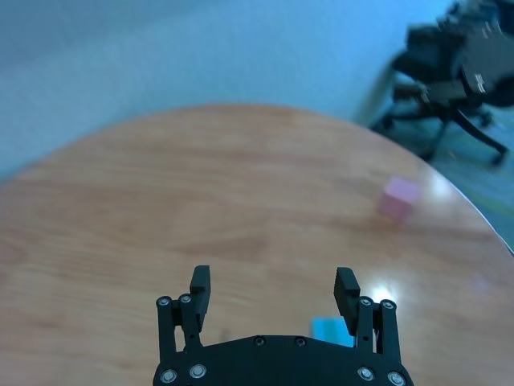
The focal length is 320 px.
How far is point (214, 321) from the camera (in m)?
0.268
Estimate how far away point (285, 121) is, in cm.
48.9
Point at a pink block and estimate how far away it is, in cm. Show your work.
Pixel: (400, 195)
Opposite edges: (393, 217), (405, 180)
Size in the image = √((405 - 393)² + (217 - 180)²) = 39 px
Real size ≈ 4.1 cm
Depth = focal length × real size / size in the image = 320 × 4.1 / 39 = 33.6 cm
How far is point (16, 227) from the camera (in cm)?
34.9
